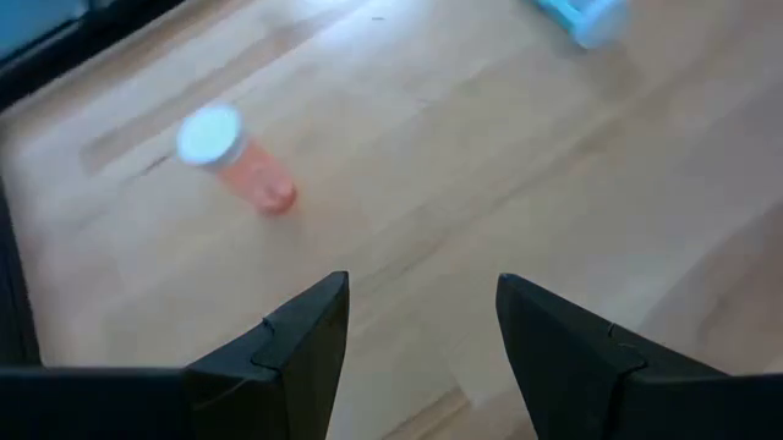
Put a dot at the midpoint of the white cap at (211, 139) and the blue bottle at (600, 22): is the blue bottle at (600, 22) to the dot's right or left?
right
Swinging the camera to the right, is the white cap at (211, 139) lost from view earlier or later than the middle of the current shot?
earlier
